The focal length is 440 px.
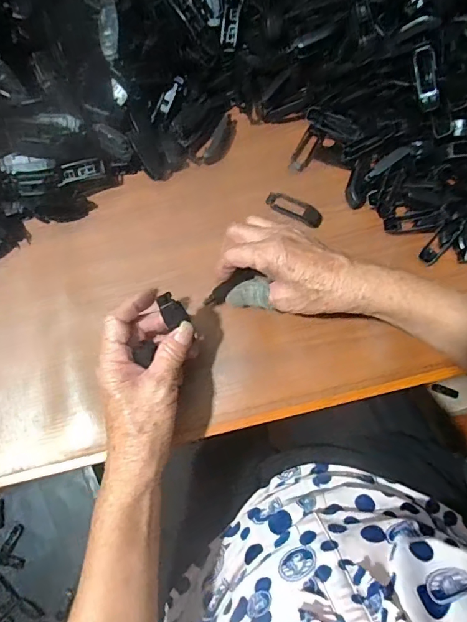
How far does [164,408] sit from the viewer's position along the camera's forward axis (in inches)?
12.58

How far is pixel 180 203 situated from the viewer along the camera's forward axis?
43.9 cm

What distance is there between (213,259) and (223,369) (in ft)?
0.35

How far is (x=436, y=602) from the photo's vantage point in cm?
26.1

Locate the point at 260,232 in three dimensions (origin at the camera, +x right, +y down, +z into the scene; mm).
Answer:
(23, -68, 374)

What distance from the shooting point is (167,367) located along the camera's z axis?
33.0cm

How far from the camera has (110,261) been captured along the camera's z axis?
42.7 cm

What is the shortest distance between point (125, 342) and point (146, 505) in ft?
0.39

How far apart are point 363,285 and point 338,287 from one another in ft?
0.06

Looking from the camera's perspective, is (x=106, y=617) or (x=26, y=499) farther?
(x=26, y=499)

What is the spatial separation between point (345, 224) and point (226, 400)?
210 millimetres

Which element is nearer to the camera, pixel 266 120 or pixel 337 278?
pixel 337 278

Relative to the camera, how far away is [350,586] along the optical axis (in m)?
0.29

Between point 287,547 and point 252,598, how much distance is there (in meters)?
0.05

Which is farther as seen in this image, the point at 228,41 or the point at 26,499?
the point at 26,499

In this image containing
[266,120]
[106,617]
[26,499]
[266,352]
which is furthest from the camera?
[26,499]

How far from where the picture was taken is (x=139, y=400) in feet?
1.04

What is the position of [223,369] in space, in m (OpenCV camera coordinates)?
(-0.009, 0.053, 0.394)

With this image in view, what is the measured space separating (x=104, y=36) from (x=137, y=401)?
1.014ft

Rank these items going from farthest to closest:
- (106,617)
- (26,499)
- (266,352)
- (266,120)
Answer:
(26,499) → (266,120) → (266,352) → (106,617)

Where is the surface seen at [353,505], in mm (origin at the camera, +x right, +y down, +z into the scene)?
(107, 174, 388)

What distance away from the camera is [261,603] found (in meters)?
0.31

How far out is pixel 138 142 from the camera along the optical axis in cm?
42.4
